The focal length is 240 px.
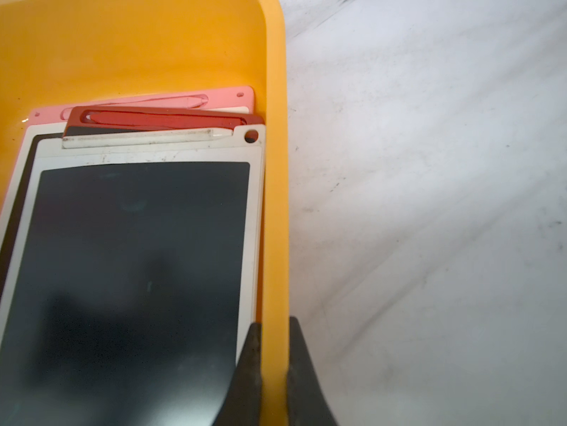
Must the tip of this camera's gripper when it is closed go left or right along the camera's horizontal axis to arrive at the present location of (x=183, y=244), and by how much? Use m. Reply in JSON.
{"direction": "left", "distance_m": 0.045}

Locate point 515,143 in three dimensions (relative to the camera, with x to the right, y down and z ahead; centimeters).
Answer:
(13.4, -3.8, 14.8)

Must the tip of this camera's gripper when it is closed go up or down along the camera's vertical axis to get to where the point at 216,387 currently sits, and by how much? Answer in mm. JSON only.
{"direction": "down", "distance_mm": 24}

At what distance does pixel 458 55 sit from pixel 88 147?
9.55 inches

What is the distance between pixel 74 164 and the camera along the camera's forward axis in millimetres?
132

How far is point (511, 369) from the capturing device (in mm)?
126

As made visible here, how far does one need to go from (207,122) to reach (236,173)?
39mm

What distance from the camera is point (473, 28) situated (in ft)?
0.55

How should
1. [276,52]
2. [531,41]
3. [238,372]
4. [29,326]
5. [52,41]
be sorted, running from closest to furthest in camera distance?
[238,372] < [276,52] < [29,326] < [52,41] < [531,41]

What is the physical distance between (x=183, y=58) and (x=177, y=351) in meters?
0.16

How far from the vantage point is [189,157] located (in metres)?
0.13

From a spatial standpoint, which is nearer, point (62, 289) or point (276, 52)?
point (276, 52)

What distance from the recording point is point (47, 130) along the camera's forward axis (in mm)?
153

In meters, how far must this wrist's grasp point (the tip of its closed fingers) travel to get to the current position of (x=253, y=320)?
0.01

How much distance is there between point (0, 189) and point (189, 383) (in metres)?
0.19

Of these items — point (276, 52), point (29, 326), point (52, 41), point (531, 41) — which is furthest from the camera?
point (531, 41)

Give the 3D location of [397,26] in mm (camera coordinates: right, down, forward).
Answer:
(81, -125, 172)

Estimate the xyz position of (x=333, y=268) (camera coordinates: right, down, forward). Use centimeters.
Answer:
(2.8, 3.0, 14.2)

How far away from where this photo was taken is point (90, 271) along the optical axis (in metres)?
0.12

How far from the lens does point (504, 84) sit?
156 millimetres

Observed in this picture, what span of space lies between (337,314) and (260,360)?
0.07 metres

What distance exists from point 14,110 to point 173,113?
0.13m

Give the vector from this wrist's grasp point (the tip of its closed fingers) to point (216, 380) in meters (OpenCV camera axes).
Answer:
(-0.023, 0.021, 0.009)

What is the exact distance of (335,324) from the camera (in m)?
0.14

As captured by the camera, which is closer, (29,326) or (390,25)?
(29,326)

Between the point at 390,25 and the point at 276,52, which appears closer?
the point at 276,52

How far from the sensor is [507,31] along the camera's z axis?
0.537 ft
